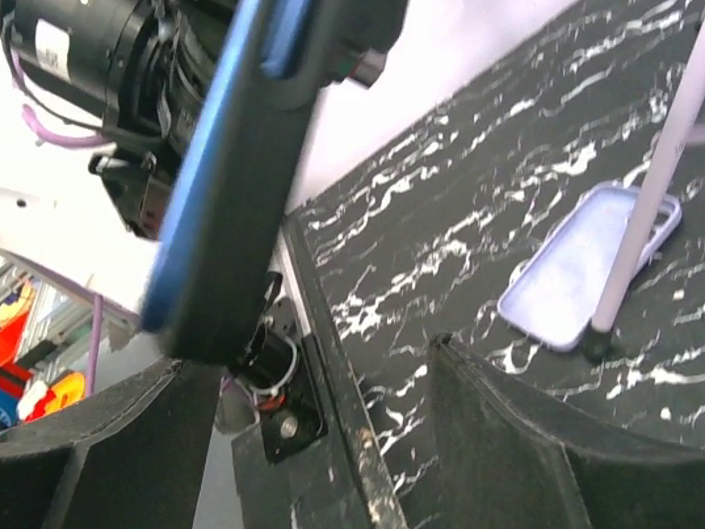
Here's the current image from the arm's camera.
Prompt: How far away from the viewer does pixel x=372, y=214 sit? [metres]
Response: 0.63 metres

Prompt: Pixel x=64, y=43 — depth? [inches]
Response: 8 inches

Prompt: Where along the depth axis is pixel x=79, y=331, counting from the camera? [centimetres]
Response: 90 centimetres

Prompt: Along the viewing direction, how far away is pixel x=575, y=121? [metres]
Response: 0.53 metres

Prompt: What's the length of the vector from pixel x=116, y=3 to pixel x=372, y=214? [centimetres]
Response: 45 centimetres

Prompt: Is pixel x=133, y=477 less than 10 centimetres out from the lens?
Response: yes

